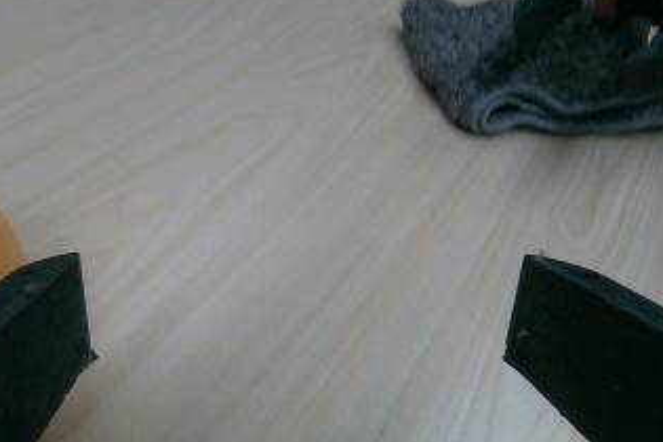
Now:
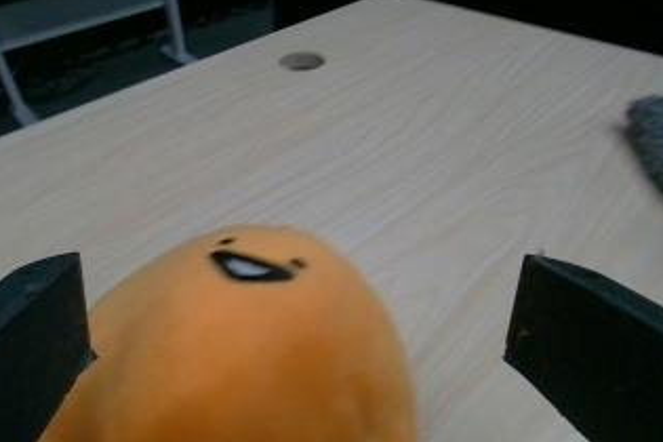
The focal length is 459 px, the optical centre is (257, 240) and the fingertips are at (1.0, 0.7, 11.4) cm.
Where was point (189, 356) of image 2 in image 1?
out of view
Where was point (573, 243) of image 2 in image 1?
[335, 140]
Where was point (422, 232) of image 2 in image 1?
[172, 140]
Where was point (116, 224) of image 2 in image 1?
out of view
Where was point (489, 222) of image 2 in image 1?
[251, 125]
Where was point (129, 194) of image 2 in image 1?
out of view
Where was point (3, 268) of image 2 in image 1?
out of view
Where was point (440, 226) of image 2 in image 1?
[196, 132]
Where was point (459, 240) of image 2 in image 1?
[214, 146]
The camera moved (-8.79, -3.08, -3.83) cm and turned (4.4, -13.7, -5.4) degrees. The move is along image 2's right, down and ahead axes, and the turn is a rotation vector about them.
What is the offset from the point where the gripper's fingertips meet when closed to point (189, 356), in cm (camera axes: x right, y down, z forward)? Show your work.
Same point in image 1: out of view, so can't triangulate
Estimated depth ≈ 9.2 cm
Right of the camera = (x - centre x) * depth / focal length = (189 - 257) * 9.2 / 459 = -1.4 cm
Down from the camera = (y - centre y) * depth / focal length = (356 - 240) * 9.2 / 459 = 2.3 cm
From the fingertips = (right, down, depth) - fingertips = (-1.4, 2.3, 9.2) - (1.0, 0.7, 11.4) = (-2.4, 1.6, -2.2) cm
Would closing now pinch that exact spot? maybe
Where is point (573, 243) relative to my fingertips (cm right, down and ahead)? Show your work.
Same point in image 1: (335, 140)
Lens distortion: small
Corrected for the turn = (335, 140) rotated by (-4.4, 13.7, 5.4) degrees = (461, 184)
Disparity in x = 461 - 573 = -112 px
Pixels from centre = 461 - 257 = 204 px
Depth = (focal length * move right - pixels from centre * move ahead) / disparity = (459 * (-8.79) - 204 * (-3.83)) / (-112) = (-4034.61 - (-781.32)) / (-112) = -3253.29 / (-112) = 29.0 cm
Right of the camera ≈ 20.2 cm
Down from the camera ≈ 0.2 cm
From the fingertips = (right, down, depth) - fingertips = (20.2, 0.2, 29.0) - (1.0, 0.7, 11.4) = (19.2, -0.5, 17.6) cm
Would closing now pinch that exact spot? no
